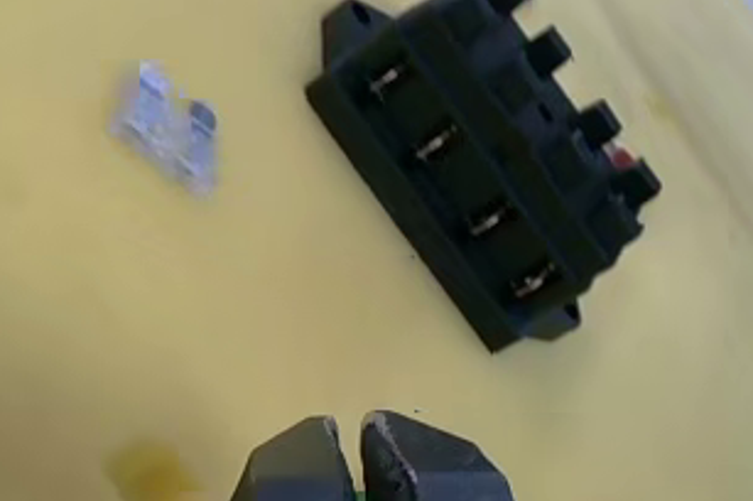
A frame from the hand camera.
Tell me the width of the black fuse box at pixel x=499, y=178 in the real world. In cm, please. Format: JSON
=> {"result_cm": 6.1}
Camera-to-black fuse box at pixel x=499, y=178 range in cm? Format: JSON
=> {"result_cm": 17.8}
